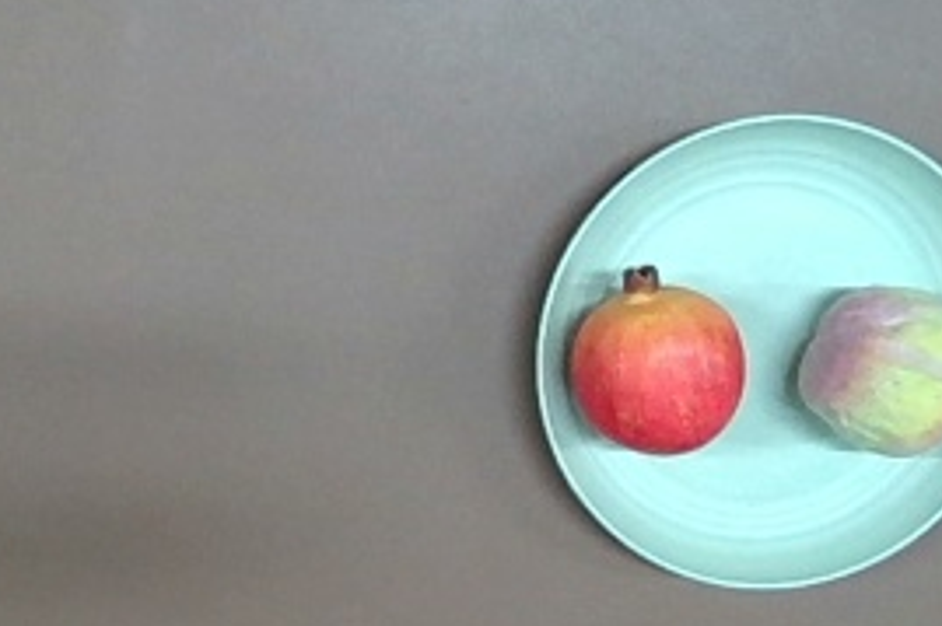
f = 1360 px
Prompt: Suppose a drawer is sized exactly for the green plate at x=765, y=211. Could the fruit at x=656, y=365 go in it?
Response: yes

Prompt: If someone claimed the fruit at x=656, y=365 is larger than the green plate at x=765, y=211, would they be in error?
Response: yes

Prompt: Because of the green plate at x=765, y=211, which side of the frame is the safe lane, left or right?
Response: left

